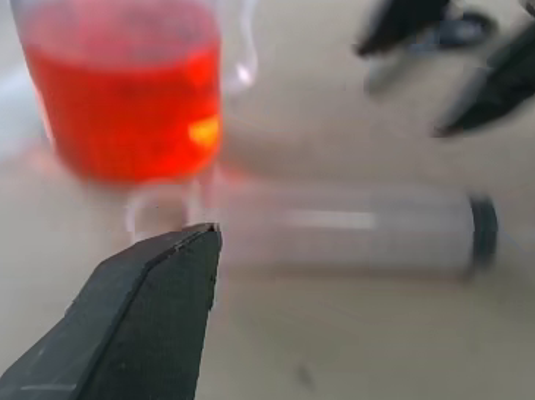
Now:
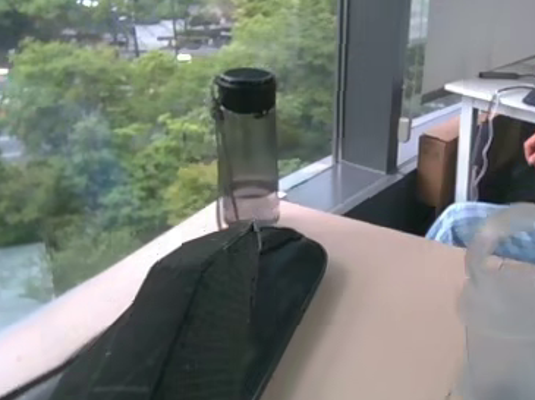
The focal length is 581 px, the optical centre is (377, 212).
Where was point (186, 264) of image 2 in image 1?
on the gripper
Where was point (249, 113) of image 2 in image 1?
out of view
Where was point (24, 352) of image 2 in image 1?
out of view
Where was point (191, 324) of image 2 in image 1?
on the gripper
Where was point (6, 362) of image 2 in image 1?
out of view
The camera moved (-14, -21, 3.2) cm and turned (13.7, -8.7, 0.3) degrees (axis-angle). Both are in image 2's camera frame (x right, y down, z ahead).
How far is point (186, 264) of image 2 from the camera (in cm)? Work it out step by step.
In image 1: it moves with the camera, so can't triangulate
Depth by eye ~ 7.8 cm
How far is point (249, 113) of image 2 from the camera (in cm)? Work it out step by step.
In image 1: out of view, so can't triangulate
Depth by eye ~ 50.7 cm
